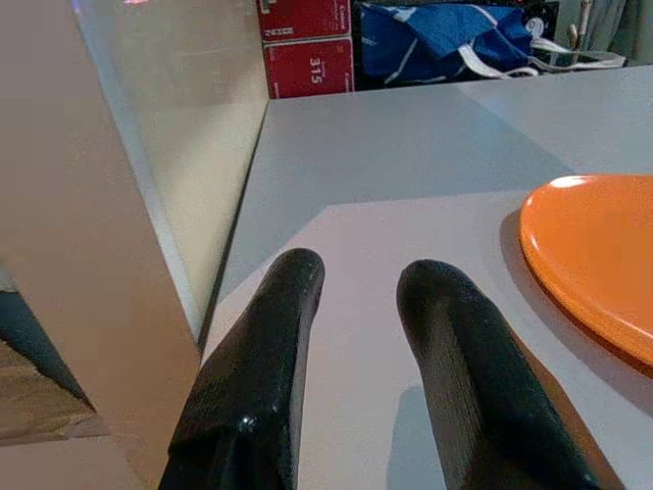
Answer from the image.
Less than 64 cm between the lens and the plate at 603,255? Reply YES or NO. YES
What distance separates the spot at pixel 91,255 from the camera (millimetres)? around 217 mm
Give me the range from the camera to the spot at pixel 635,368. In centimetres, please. around 21.2 cm
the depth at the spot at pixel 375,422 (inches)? around 7.9 in
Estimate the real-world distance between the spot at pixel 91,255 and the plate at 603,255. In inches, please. around 12.8 in
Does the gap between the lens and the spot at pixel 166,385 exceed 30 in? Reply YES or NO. NO
